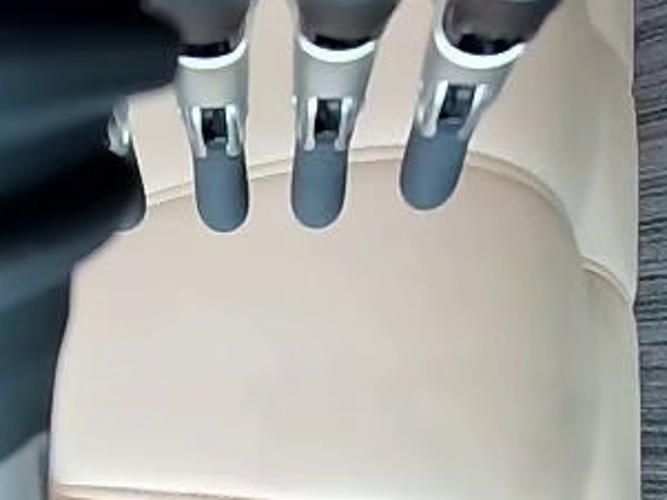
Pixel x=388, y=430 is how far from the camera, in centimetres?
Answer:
36.1 centimeters
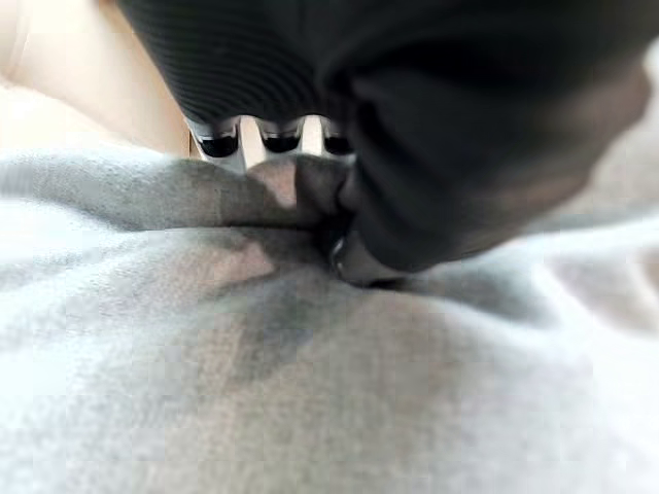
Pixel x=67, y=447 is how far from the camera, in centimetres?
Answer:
7.8 centimeters
